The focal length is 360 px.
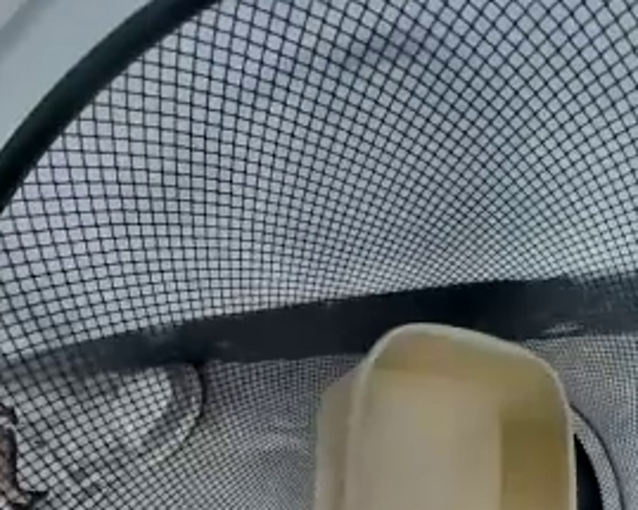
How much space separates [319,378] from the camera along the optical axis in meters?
0.324

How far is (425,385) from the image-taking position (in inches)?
5.59

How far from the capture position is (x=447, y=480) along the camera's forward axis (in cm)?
12.6

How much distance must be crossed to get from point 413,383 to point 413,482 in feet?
0.142

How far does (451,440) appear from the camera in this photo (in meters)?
0.134

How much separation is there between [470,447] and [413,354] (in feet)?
0.171

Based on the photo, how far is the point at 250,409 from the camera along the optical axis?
32.4 cm

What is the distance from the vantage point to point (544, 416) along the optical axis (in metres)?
0.130

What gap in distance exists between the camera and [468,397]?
0.465 feet

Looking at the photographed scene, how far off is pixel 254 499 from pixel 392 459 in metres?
0.240

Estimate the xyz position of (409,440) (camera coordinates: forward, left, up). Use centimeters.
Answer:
(13.2, -3.8, -7.6)

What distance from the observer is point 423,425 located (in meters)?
0.135

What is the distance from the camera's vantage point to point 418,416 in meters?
0.136

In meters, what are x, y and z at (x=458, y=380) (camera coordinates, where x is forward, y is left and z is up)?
(0.143, -0.062, -0.053)

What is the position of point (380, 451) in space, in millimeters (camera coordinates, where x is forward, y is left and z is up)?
(129, -25, -79)
